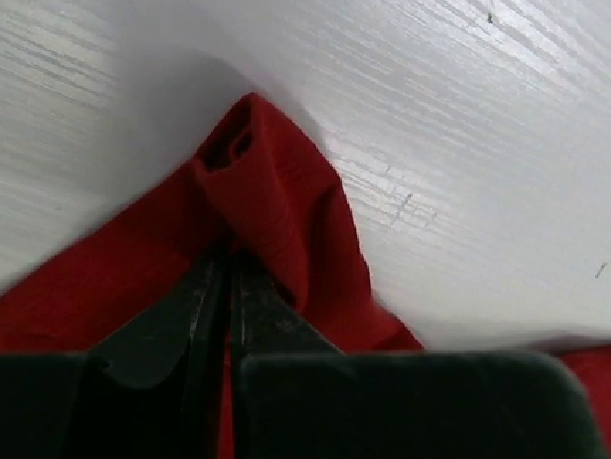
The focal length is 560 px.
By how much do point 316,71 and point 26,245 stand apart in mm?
91

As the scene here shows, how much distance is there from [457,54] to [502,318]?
0.337 ft

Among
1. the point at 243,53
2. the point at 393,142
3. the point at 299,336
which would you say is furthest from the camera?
the point at 393,142

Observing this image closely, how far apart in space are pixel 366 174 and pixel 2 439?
129 mm

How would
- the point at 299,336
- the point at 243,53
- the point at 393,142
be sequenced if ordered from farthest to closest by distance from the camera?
the point at 393,142 > the point at 243,53 > the point at 299,336

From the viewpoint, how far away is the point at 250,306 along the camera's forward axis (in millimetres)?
99

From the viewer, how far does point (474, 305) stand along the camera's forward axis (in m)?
0.194

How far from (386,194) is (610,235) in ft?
0.261

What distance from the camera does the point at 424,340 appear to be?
0.660 ft

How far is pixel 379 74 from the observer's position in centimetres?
13.4

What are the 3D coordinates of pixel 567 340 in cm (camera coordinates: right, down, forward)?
(9.6, 4.1, 21.6)

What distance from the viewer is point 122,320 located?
161mm

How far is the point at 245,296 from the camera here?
4.10 inches

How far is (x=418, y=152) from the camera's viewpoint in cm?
15.1

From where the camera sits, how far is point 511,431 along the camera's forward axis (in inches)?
1.31

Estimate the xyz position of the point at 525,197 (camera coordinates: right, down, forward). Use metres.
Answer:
(0.064, -0.010, 0.168)

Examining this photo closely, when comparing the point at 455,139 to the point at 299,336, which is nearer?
the point at 299,336

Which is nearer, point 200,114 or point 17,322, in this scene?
point 200,114

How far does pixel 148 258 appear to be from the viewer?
0.150 meters

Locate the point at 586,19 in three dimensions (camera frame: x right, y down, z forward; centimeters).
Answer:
(6.7, -5.1, 13.6)

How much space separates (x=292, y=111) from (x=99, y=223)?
60 mm

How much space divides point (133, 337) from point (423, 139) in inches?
3.74
